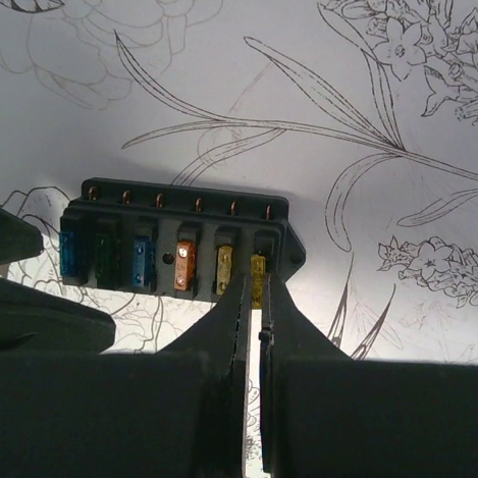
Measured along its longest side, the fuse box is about 10 cm.
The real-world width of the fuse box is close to 5 cm.
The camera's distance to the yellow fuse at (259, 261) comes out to 16 cm.
